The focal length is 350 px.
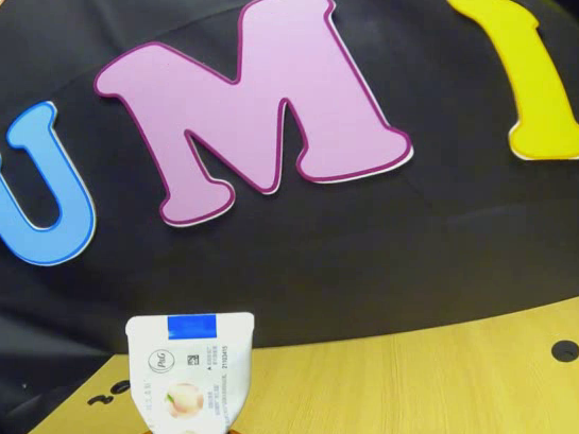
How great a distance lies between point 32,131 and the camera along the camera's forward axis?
0.449 metres

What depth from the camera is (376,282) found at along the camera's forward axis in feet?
1.699

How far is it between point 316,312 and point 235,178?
285 millimetres

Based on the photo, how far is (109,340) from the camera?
645 mm

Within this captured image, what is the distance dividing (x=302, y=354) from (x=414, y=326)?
8.35 inches

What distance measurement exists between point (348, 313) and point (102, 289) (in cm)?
47.8

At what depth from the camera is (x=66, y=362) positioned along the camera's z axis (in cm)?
64.4

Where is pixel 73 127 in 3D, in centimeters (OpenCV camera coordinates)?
(-32.9, -18.5, 45.8)

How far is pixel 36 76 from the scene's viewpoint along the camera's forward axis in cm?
43.1

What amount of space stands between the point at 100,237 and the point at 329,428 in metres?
0.521

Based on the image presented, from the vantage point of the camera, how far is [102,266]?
0.567m

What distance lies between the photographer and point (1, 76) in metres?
0.415

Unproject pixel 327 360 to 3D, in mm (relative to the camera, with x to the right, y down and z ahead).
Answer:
(77, 266, 529)

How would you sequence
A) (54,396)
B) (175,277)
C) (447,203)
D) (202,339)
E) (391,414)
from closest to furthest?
(202,339) → (391,414) → (447,203) → (175,277) → (54,396)

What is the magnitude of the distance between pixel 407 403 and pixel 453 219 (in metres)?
0.288

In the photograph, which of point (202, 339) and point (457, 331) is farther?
point (457, 331)

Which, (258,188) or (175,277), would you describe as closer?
(258,188)

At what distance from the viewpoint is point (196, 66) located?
16.27 inches

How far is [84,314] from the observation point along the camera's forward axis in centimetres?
60.0

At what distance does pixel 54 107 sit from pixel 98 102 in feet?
0.295

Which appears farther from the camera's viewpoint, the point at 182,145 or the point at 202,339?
the point at 182,145

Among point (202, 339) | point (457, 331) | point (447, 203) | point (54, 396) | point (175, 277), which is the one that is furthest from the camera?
point (54, 396)

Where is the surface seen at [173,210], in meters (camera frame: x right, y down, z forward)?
(-0.179, -0.014, 0.510)
